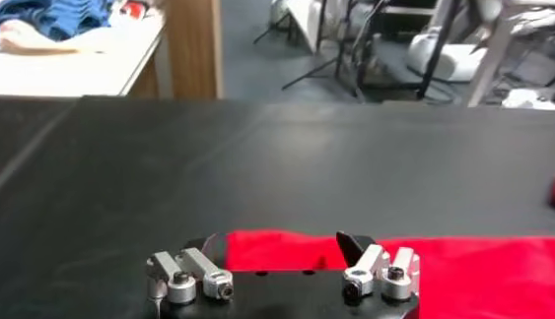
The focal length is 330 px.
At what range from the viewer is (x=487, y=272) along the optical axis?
232mm

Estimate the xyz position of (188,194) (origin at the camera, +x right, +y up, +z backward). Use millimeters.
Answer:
(-78, -31, -280)

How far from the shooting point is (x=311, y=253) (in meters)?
0.253

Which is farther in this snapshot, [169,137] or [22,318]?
[169,137]

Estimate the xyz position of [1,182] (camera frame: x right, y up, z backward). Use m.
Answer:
(-0.240, -0.020, -0.270)

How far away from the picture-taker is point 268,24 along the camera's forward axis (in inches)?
144.59

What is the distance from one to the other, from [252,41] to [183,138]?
3.041 meters

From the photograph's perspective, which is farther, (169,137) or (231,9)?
(231,9)

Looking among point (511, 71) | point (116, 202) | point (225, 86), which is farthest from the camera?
point (511, 71)

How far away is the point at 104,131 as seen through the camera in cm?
34.3

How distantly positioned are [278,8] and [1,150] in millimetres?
3529

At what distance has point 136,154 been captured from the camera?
317 mm

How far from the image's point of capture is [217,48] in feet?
2.605

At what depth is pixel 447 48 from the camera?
8.064 ft

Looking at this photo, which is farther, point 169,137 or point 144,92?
point 144,92

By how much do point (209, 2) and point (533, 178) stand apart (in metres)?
0.684

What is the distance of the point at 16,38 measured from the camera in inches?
19.10

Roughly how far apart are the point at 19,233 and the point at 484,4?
298.4 cm

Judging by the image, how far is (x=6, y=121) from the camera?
343mm

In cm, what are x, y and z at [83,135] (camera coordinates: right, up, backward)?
(-20.5, 2.5, -33.3)

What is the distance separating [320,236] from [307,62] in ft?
8.905

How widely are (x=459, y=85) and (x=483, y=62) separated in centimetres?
112.7

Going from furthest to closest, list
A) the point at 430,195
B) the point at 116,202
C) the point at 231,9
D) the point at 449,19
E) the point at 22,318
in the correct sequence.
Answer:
1. the point at 231,9
2. the point at 449,19
3. the point at 430,195
4. the point at 116,202
5. the point at 22,318
